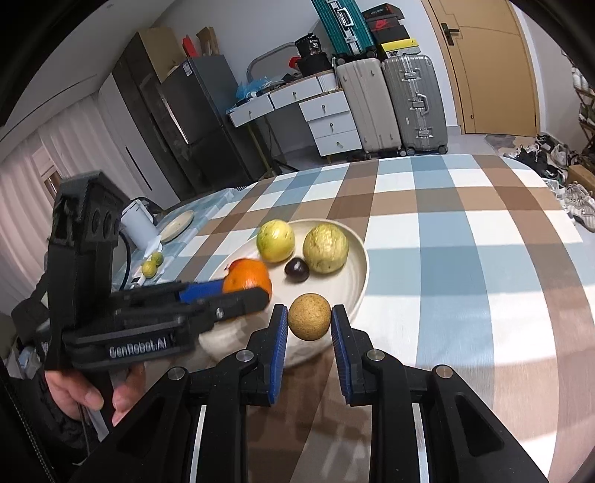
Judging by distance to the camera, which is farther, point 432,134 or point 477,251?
point 432,134

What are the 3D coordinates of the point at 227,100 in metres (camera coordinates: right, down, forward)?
(-0.734, -1.435, 1.630)

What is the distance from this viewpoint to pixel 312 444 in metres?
0.122

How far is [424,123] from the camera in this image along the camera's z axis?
1177 mm

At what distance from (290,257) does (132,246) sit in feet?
4.047

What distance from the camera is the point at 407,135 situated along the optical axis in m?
1.302

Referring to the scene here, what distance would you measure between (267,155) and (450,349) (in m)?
2.261

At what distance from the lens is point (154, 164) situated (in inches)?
90.45

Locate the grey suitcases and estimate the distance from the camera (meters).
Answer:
(413, 100), 1.091 meters

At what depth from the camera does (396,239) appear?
9.57 inches

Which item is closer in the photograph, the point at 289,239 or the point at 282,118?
the point at 289,239

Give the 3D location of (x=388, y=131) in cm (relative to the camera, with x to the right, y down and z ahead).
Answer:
(55.4, -86.8, 134.1)

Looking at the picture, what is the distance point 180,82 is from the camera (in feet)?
4.409

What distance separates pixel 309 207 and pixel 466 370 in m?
0.318

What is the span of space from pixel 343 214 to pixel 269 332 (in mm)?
252

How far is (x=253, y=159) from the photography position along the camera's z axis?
1975 mm

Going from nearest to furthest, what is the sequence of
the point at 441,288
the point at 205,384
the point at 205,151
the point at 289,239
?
the point at 205,384 → the point at 441,288 → the point at 289,239 → the point at 205,151

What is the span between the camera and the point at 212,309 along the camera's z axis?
0.417 ft
